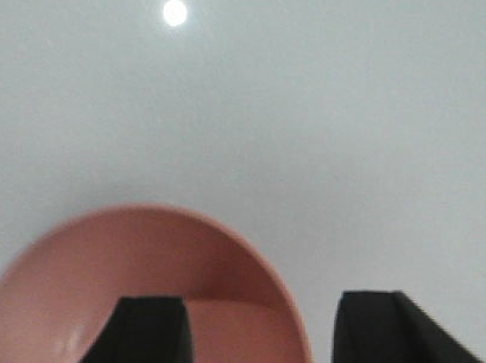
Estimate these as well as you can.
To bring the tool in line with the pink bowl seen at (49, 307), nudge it left.
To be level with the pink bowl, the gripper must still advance 11.7 cm.
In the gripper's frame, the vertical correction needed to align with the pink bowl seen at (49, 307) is 6.9 cm down.
